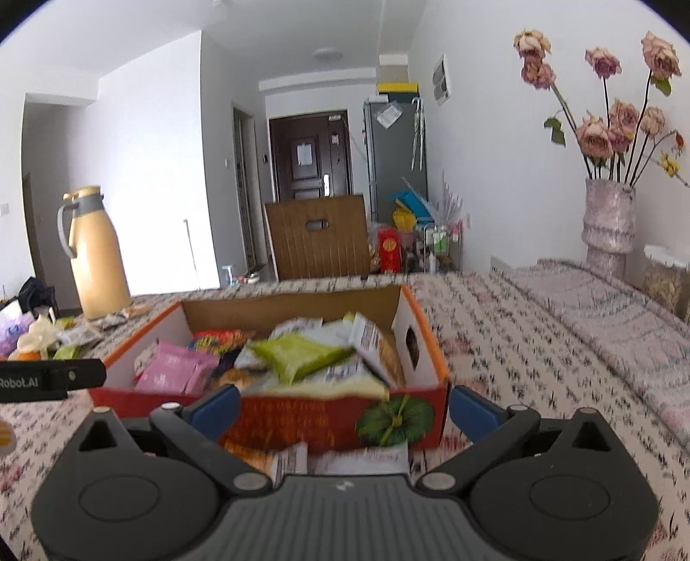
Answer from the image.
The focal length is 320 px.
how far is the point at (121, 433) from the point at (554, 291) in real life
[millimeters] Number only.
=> 647
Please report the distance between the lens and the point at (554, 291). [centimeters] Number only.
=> 51.9
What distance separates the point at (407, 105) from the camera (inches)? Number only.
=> 101.2
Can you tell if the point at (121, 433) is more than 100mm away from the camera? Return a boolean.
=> False
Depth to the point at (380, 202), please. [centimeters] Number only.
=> 295.4
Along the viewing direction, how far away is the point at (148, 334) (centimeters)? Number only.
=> 34.7
